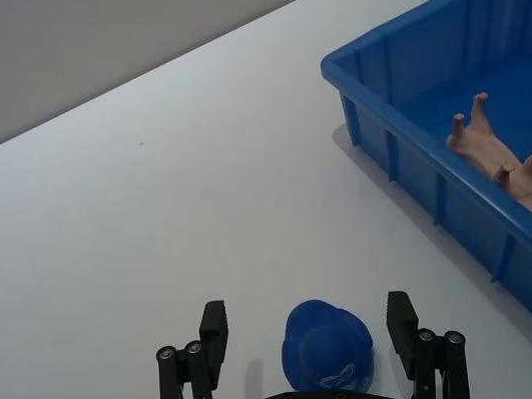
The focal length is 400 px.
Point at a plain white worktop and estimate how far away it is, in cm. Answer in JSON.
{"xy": [164, 224], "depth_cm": 30.8}
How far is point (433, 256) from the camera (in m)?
0.235
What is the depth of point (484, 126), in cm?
23.9
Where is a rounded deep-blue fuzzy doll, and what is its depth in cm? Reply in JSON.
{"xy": [329, 346], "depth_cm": 17.0}
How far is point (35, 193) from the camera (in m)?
0.378
